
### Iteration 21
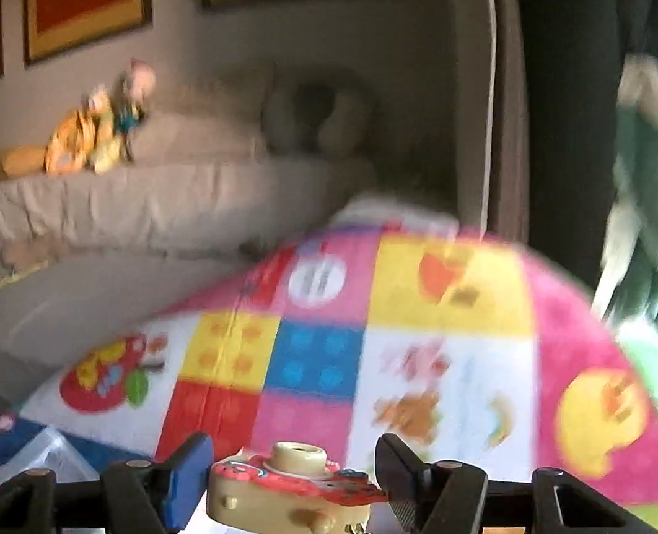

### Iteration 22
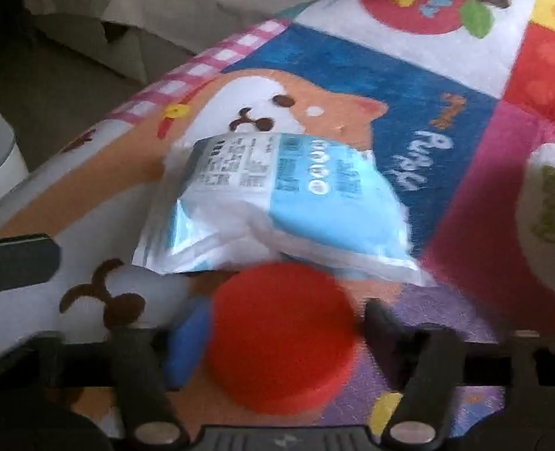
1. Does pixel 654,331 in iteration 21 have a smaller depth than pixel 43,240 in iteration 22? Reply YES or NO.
NO.
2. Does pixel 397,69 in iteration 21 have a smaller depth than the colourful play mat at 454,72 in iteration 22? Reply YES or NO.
NO.
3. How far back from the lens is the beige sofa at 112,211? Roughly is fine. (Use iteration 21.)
54 inches.
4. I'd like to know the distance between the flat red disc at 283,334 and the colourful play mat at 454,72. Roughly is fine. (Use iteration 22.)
10 inches.
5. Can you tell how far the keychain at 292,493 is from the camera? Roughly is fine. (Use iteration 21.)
4 inches.
